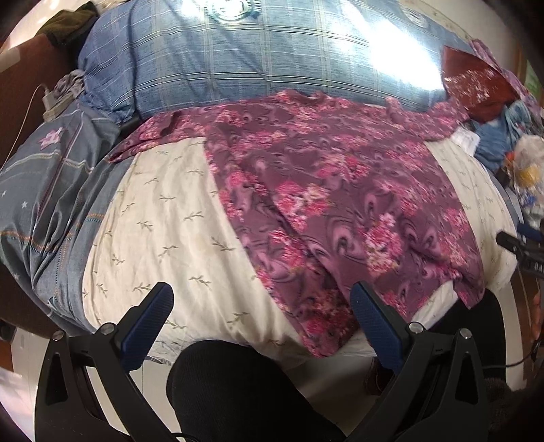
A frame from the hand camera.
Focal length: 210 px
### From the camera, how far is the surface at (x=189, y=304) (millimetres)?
Roughly 194 mm

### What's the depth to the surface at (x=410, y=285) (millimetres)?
Roughly 186 mm

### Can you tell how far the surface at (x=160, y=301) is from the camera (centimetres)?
Roughly 8.9 cm

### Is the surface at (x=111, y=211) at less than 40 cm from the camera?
Yep

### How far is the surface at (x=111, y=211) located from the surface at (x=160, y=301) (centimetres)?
Roughly 25.0 cm

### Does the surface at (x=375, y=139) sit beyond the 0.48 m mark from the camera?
Nope

